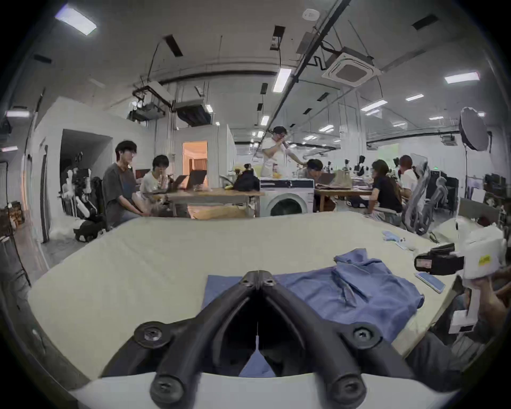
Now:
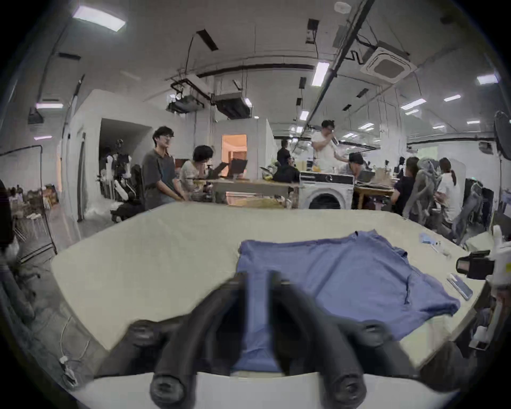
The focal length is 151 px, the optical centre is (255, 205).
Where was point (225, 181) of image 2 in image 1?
[185, 194]
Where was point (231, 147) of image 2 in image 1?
[192, 154]
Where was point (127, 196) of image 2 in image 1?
[89, 213]
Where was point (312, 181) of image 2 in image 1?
[272, 188]
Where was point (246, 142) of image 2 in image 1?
[207, 149]
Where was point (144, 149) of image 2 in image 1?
[105, 161]
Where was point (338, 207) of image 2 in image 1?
[300, 211]
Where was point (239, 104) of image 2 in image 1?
[200, 111]
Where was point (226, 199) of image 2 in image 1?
[188, 210]
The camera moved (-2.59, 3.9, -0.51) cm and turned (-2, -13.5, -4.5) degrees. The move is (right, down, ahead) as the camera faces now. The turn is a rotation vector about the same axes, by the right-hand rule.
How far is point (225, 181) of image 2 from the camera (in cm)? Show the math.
Same point in image 1: (185, 194)
Lens distortion: too large to triangulate
Estimated depth ≈ 127.4 cm
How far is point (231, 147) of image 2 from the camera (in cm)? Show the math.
Same point in image 1: (192, 154)
Lens distortion: too large to triangulate
Estimated depth ≈ 623.2 cm
